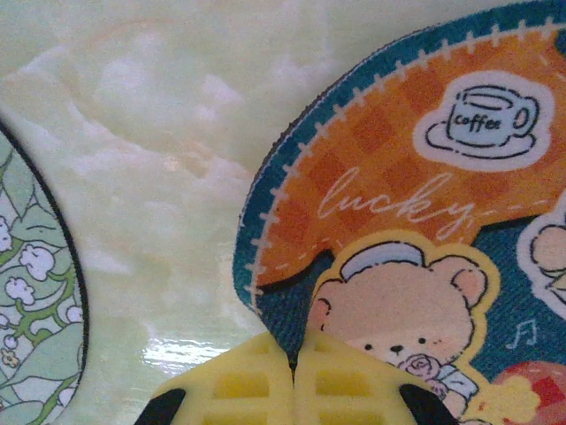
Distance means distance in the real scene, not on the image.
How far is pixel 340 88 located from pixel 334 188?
0.067ft

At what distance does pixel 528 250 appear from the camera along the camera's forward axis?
0.084 m

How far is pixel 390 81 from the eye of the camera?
7.0cm

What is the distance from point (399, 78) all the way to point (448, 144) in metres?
0.019

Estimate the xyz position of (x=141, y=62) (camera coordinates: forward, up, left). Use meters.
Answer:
(0.092, 0.041, 0.039)

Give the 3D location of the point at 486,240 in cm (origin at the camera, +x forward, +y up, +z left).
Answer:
(8.4, -0.7, -5.0)

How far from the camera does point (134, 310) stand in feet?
0.372

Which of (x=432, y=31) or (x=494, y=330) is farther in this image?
(x=494, y=330)

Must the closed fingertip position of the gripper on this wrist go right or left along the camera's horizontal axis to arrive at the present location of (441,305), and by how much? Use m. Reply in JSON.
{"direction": "right", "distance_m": 0.039}

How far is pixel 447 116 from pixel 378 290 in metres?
0.044

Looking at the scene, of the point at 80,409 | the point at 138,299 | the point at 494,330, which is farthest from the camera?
the point at 80,409

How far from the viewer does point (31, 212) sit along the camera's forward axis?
0.359 feet

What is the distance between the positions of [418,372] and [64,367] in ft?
0.405

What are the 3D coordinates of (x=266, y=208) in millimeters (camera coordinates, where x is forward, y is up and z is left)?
(68, 1, 4)

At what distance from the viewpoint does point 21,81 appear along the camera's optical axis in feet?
0.325

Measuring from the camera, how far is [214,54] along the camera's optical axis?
0.289ft

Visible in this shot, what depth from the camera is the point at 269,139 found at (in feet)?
0.298

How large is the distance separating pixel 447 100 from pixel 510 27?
1.7 centimetres

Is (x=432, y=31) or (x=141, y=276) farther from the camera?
(x=141, y=276)

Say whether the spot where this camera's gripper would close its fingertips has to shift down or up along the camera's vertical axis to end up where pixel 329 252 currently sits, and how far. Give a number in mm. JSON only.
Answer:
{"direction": "up", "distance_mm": 27}

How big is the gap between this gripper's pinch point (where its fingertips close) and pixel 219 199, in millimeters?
45

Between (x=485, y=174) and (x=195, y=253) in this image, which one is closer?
(x=485, y=174)

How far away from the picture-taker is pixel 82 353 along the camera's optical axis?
0.122 m

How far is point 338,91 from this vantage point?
0.225 feet

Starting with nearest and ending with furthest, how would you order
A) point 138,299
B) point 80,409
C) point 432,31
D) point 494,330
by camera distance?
1. point 432,31
2. point 494,330
3. point 138,299
4. point 80,409

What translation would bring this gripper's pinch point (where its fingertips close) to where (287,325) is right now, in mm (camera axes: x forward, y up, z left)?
(-14, 11, 1)
